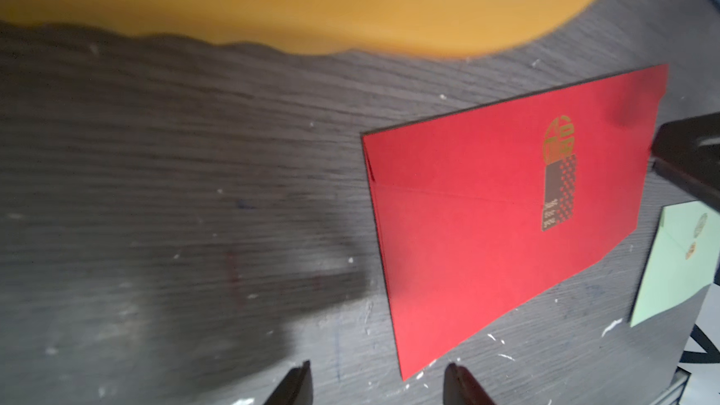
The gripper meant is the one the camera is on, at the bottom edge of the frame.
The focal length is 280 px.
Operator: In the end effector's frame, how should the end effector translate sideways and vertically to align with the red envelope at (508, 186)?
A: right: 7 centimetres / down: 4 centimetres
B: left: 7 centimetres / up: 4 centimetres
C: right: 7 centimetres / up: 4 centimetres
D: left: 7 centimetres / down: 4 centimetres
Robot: C: right: 7 centimetres / up: 4 centimetres
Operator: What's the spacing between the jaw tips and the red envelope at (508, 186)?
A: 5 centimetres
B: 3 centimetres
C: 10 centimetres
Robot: C: 10 centimetres
